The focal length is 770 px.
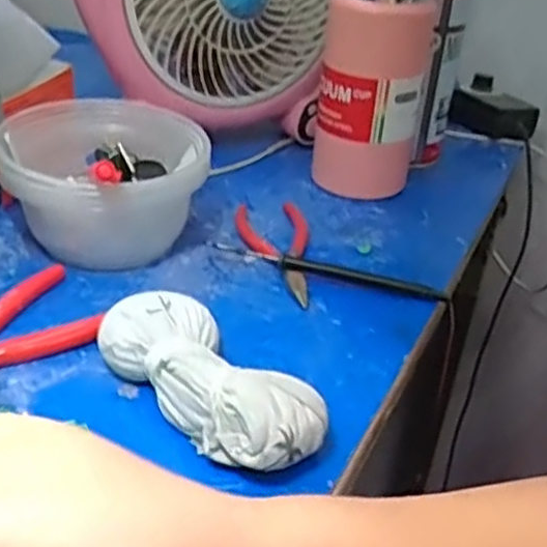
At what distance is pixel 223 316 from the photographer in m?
0.474

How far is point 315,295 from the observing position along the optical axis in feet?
1.623

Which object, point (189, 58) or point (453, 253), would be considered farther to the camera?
point (189, 58)

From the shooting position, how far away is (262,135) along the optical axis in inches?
28.57

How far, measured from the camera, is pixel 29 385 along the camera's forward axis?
0.404m

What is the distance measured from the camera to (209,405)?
1.174ft

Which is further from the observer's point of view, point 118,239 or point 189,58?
point 189,58

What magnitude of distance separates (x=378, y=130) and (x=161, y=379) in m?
0.292

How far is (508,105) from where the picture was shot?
29.57 inches

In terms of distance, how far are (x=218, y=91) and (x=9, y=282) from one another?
25.0cm

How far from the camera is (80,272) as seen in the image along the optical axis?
19.56 inches

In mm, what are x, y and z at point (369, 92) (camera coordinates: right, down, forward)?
(70, -132, 565)

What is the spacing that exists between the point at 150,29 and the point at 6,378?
0.308 meters

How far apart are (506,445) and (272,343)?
62.5 centimetres

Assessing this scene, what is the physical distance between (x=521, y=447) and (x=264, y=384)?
0.707 m

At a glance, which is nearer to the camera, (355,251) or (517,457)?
(355,251)

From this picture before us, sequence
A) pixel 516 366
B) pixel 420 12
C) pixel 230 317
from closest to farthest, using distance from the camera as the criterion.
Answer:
pixel 230 317 → pixel 420 12 → pixel 516 366

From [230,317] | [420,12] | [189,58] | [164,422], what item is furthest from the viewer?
[189,58]

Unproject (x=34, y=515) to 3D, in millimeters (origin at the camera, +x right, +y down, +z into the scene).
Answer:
(-45, 46, 143)

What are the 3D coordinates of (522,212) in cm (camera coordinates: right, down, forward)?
(24.8, -6.0, 76.8)

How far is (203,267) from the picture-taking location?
51.5cm

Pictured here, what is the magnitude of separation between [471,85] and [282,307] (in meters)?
0.413

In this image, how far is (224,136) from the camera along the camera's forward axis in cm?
74.3
